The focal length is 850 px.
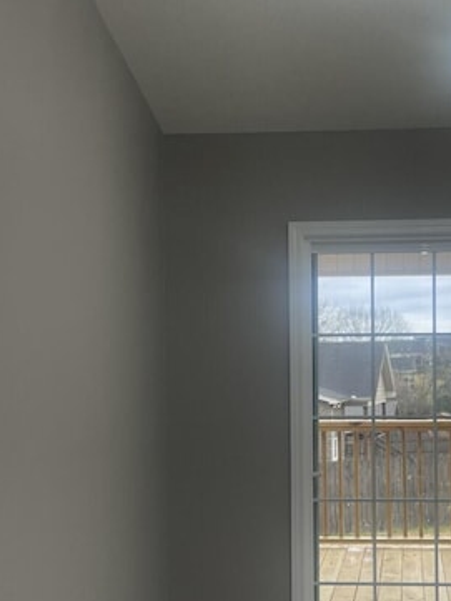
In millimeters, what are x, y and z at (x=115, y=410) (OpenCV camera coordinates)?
(-407, 421, 3261)

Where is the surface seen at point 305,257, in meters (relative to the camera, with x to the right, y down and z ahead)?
(0.37, -0.19, 3.90)

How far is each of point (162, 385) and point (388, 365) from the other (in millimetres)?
1040

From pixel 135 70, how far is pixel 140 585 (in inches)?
82.8

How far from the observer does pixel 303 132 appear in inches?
154

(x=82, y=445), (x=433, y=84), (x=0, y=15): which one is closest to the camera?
(x=0, y=15)

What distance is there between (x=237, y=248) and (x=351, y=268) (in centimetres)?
54

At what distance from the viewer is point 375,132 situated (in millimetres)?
3857

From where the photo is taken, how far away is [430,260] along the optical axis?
385cm

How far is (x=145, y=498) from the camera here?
3.56m

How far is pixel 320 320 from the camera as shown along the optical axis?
3928 millimetres

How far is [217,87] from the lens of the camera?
3.68m

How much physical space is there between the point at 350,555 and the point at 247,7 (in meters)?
2.37

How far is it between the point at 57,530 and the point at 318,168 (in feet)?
6.66

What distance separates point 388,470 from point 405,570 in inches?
18.2

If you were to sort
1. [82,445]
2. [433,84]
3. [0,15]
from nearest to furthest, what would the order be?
[0,15] → [82,445] → [433,84]

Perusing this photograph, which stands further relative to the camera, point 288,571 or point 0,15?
point 288,571

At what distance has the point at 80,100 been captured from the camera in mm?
3040

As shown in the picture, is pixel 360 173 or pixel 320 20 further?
pixel 360 173

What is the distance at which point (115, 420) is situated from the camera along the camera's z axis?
3254 millimetres

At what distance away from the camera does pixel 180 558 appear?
12.7 feet

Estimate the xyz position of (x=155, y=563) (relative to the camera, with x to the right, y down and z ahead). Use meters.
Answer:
(-0.30, 1.15, 3.68)
